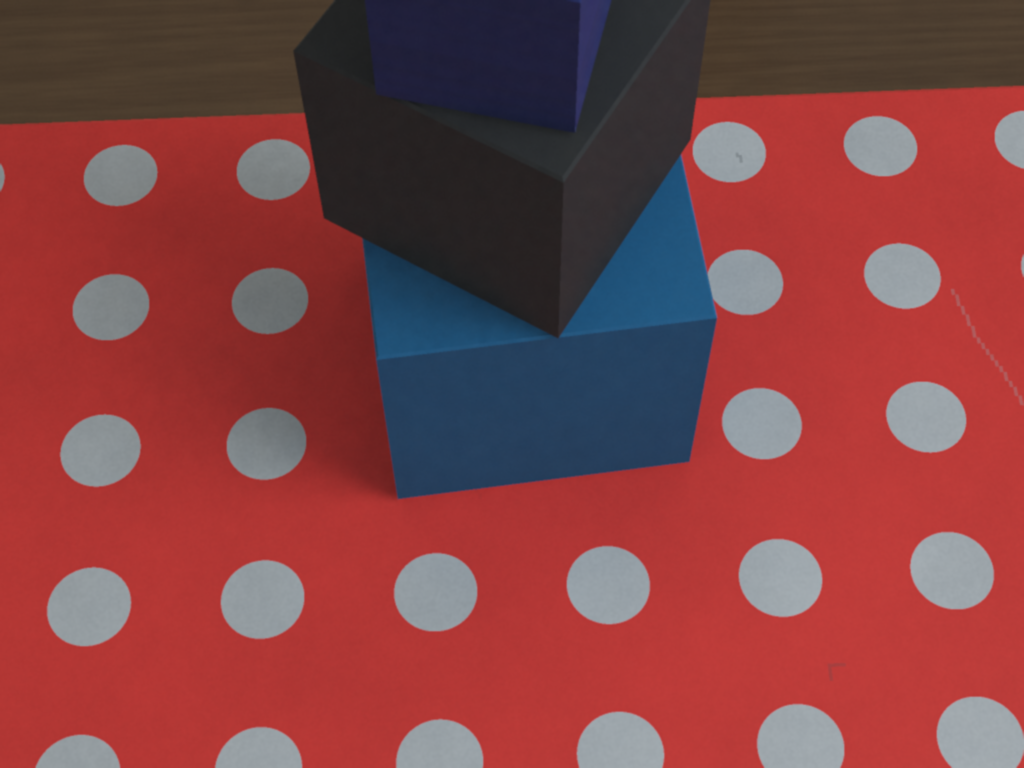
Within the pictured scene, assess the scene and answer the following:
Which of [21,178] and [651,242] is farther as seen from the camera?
[21,178]

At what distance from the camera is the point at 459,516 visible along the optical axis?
0.330 meters

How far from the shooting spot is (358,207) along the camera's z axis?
285 mm

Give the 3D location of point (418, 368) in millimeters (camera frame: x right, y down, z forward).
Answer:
(-15, -3, 288)

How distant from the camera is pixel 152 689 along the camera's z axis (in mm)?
315

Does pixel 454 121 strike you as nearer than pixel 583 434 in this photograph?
Yes

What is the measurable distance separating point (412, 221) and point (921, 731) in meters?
0.127

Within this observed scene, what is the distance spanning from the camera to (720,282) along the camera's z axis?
1.160 feet

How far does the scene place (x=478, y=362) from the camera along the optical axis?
0.289 metres

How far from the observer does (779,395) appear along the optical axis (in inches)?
13.45

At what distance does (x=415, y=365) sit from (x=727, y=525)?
76 millimetres

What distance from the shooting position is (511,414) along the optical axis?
307mm

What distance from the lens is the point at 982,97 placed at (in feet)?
1.228

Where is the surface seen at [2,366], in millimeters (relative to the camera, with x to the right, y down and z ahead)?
(-99, -3, 346)

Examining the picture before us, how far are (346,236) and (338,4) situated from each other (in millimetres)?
104

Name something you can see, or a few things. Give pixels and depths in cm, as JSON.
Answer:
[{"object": "block", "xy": [503, 176], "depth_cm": 25.2}]

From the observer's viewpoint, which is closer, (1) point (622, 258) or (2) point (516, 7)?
(2) point (516, 7)

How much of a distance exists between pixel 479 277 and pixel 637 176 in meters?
0.030
